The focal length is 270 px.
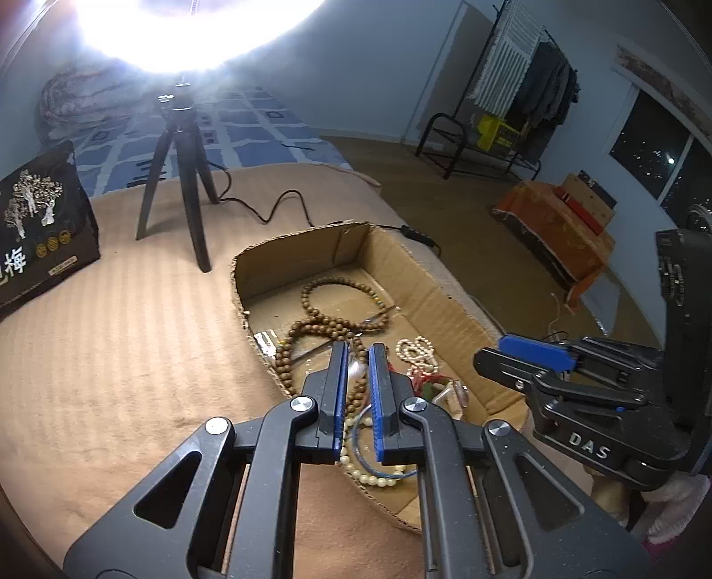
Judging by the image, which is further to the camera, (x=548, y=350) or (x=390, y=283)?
(x=390, y=283)

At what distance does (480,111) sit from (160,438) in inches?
99.53

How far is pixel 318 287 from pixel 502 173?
282.9 cm

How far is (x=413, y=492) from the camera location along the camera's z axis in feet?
0.57

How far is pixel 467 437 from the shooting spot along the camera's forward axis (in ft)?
0.22

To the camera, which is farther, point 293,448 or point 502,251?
point 502,251

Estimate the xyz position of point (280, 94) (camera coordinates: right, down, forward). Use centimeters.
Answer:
(-43.8, -107.1, 127.2)

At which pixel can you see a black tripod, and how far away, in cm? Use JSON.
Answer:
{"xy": [188, 174], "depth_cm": 22.9}

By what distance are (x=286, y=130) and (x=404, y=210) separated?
666mm

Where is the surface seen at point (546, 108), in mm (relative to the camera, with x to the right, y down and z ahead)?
(1462, -1326, 1411)

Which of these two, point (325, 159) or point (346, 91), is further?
point (346, 91)

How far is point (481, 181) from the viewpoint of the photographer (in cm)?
191.2

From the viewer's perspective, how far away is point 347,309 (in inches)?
11.21

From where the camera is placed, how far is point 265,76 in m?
1.14

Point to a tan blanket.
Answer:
[111, 348]

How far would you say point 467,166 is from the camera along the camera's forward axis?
79.18 inches

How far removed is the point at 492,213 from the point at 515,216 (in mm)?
166

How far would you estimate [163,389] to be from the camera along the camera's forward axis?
177 mm

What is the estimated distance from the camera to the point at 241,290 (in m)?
0.24
